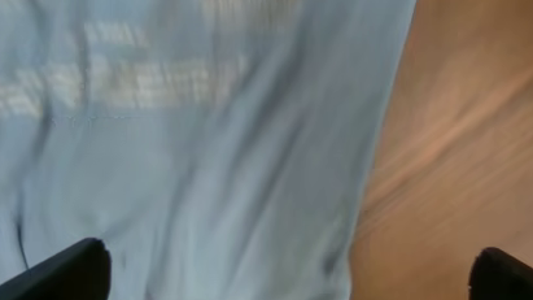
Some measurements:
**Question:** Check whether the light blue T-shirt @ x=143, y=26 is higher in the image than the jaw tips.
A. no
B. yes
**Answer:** B. yes

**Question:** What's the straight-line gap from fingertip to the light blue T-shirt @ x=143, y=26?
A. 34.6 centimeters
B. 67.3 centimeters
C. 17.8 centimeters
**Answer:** C. 17.8 centimeters

